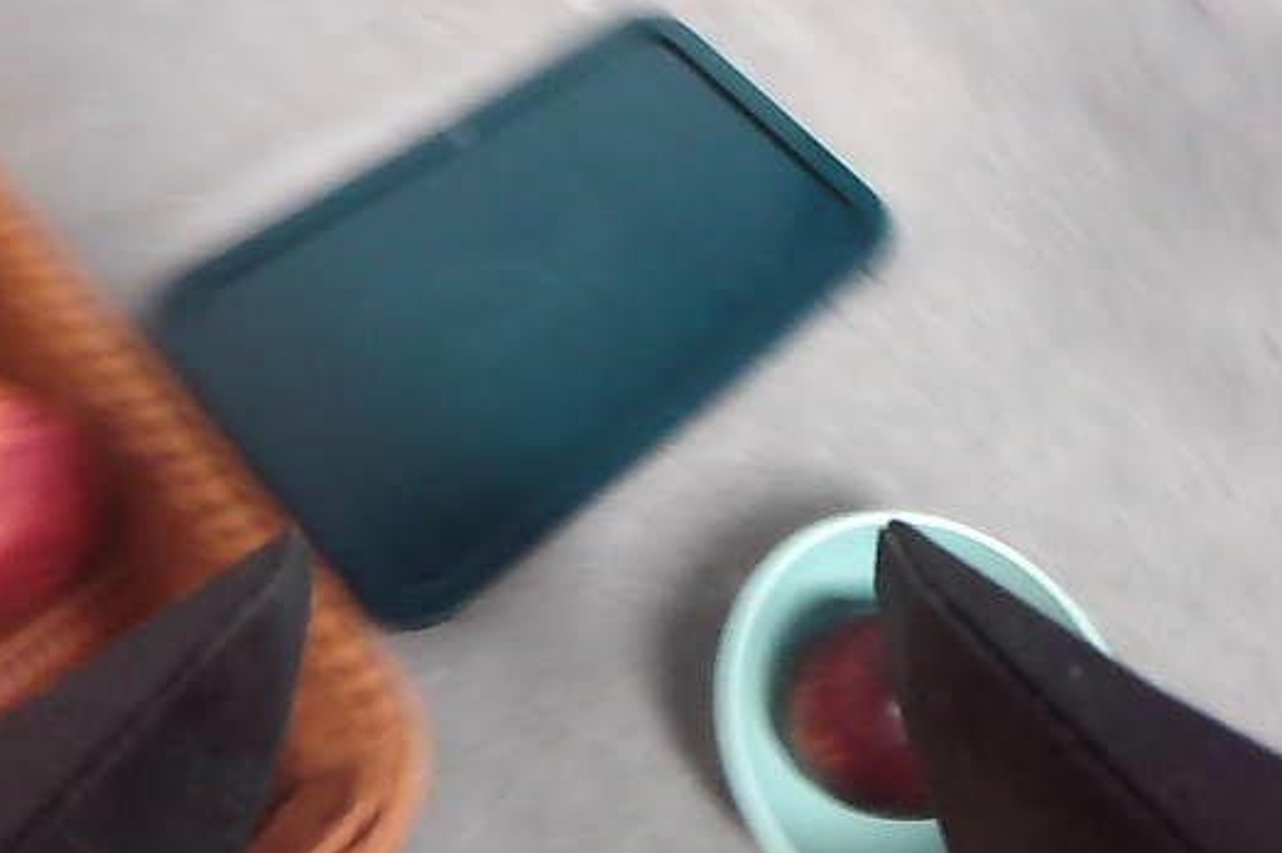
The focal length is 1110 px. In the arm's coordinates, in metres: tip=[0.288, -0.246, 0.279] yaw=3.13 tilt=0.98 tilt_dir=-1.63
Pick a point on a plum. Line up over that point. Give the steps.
Plum: at (854, 712)
Going straight down, the gripper lands: below the picture
Error right in the picture ≈ 0.087 m
Error up in the picture ≈ 0.039 m
Picture right, in the arm's axes = (cos(yaw), sin(yaw)) = (cos(3.13), sin(3.13)) = (-1.000, 0.012)
Picture up, in the arm's axes = (-sin(yaw), cos(yaw)) = (-0.012, -1.000)
Move = error right * picture right + error up * picture up = 0.087 * (-1.000, 0.012) + 0.039 * (-0.012, -1.000) = (-0.087, -0.038) m
Target = tip + move = (0.288, -0.246) + (-0.087, -0.038) = (0.201, -0.284) m
Distance to move = sqrt((-0.087)^2 + (-0.038)^2) = 0.095 m
Lined up before moving (within 0.02 m)? 0.095 >= 0.02, so no
